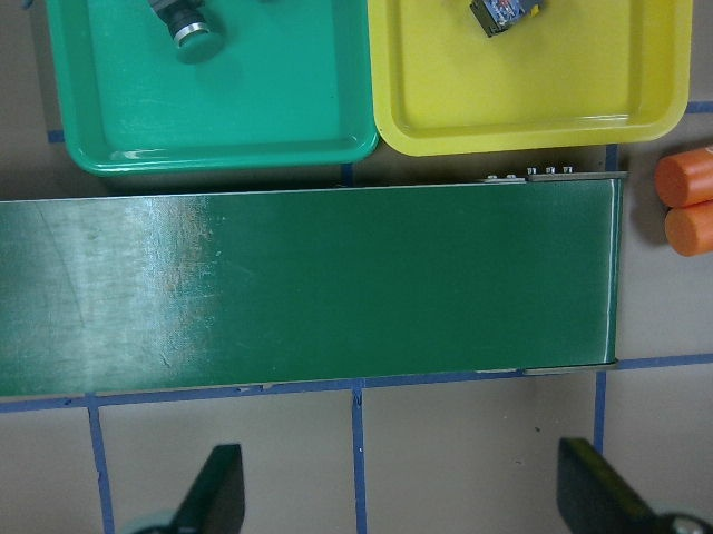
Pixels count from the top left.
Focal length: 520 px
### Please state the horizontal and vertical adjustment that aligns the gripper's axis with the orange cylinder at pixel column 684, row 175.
26.2 centimetres to the right, then 10.4 centimetres up

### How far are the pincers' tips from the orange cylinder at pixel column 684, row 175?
~40.4 centimetres

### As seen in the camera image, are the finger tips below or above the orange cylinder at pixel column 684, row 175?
below

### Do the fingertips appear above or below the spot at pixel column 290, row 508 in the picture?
above

